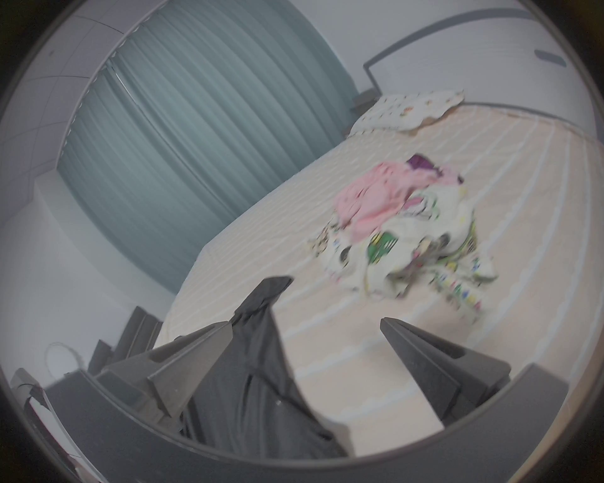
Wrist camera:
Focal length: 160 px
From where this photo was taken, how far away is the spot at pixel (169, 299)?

1.904 m.

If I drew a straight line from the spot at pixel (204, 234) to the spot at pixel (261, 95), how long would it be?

Looks like 1.476 m.

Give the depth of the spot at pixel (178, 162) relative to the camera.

1.198 m, roughly.

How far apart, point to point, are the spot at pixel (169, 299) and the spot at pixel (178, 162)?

The distance is about 1.910 m.

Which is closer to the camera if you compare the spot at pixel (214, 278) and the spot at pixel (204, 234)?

That would be the spot at pixel (214, 278).

